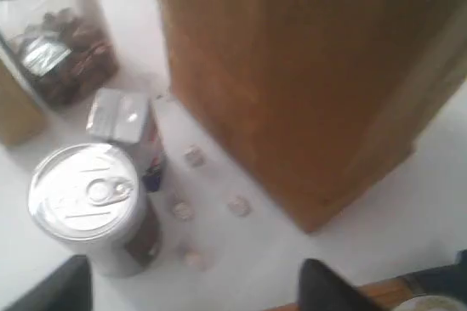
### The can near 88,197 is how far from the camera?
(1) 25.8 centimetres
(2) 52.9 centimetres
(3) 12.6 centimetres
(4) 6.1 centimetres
1

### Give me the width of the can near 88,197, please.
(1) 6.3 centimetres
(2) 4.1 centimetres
1

